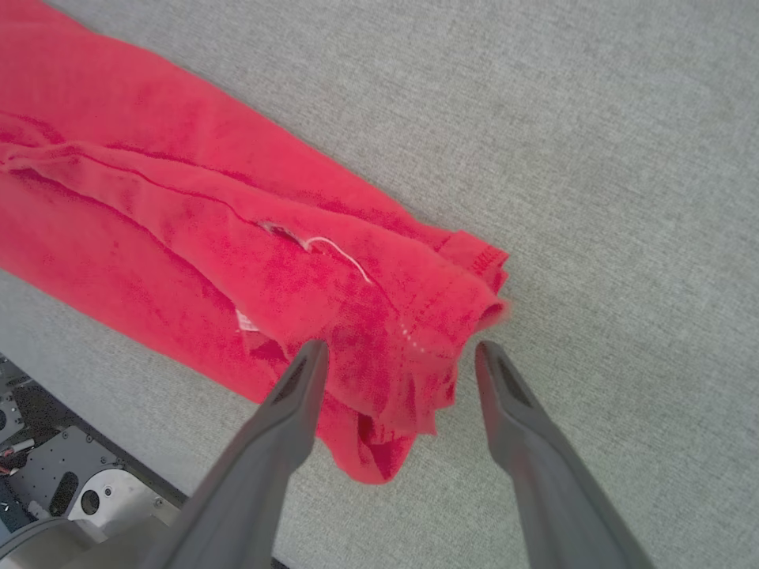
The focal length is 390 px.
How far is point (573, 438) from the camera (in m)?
0.152
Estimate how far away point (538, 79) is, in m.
0.159
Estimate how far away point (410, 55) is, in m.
0.166
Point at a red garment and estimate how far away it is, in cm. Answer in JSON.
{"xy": [134, 194], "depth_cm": 15.7}
